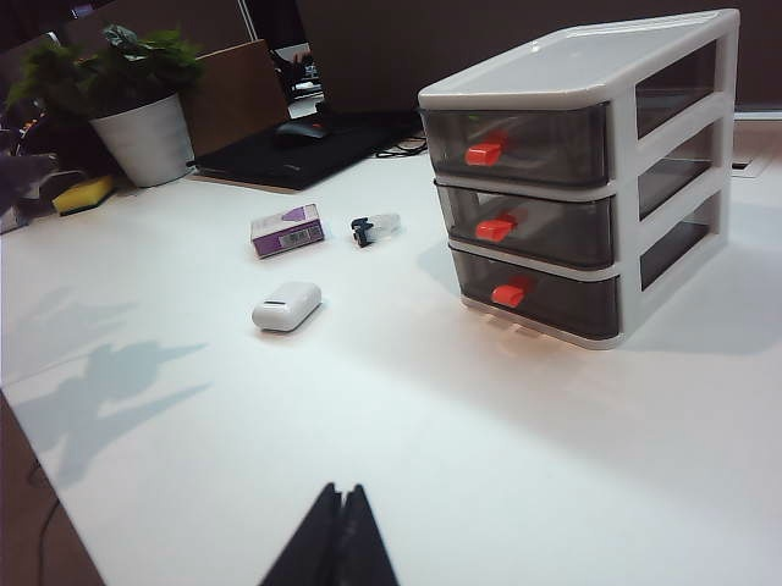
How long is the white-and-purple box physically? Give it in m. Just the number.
0.072
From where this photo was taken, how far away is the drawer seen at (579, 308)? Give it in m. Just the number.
0.335
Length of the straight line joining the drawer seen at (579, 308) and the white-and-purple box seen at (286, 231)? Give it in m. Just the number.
0.345
